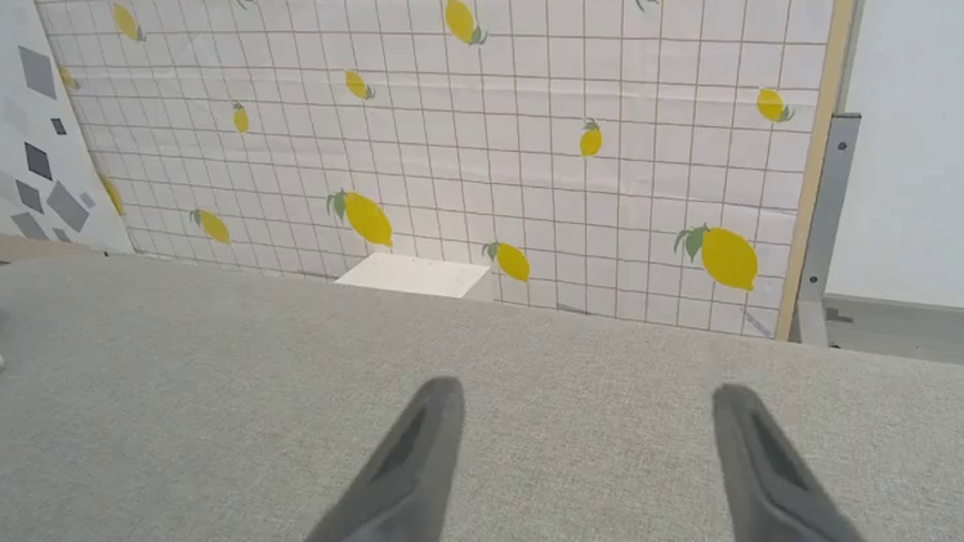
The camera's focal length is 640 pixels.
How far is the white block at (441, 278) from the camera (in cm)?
105.9
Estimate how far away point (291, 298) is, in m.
0.49
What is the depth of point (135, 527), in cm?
28.2
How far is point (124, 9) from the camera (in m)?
1.00
